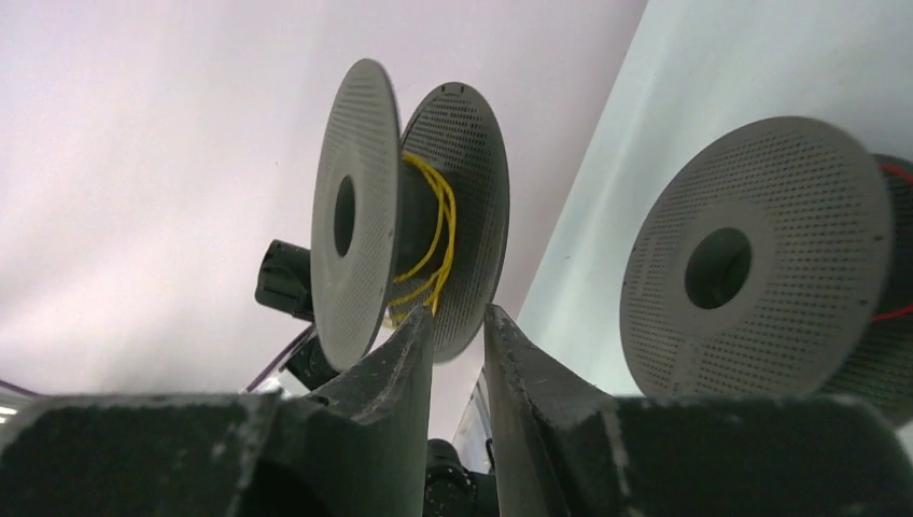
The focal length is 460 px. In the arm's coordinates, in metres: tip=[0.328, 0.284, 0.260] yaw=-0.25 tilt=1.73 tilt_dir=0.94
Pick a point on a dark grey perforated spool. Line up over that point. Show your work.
Dark grey perforated spool: pixel (451, 137)
Spot straight below the gripper: (879, 462)
Gap right in the picture ≈ 0.012 m (measured in the arm's xy plane; from this camera angle, the point appears left of the landing spot)
Gap up in the picture ≈ 0.193 m
Picture right, in the arm's axes = (cos(yaw), sin(yaw)) = (cos(-0.25), sin(-0.25)) = (0.969, -0.247)
Picture up, in the arm's axes = (-sin(yaw), cos(yaw)) = (0.247, 0.969)
Move = gap right * picture right + gap up * picture up = 0.012 * (0.969, -0.247) + 0.193 * (0.247, 0.969) = (0.059, 0.184) m
New position = tip + move = (0.328, 0.284) + (0.059, 0.184) = (0.387, 0.468) m
Length of the move = sqrt(0.059^2 + 0.184^2) = 0.193 m
Lined up already (within 0.02 m)? 0.193 >= 0.02, so no
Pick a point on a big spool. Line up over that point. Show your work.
Big spool: pixel (378, 193)
Spot straight below the gripper: (879, 462)
Gap right in the picture ≈ -0.015 m
Gap up in the picture ≈ 0.111 m
Picture right, in the arm's axes = (cos(yaw), sin(yaw)) = (cos(-0.25), sin(-0.25)) = (0.969, -0.247)
Picture up, in the arm's axes = (-sin(yaw), cos(yaw)) = (0.247, 0.969)
Move = gap right * picture right + gap up * picture up = -0.015 * (0.969, -0.247) + 0.111 * (0.247, 0.969) = (0.013, 0.111) m
New position = tip + move = (0.328, 0.284) + (0.013, 0.111) = (0.341, 0.395) m
Length of the move = sqrt(0.013^2 + 0.111^2) = 0.112 m
Lined up already (within 0.02 m)? 0.112 >= 0.02, so no
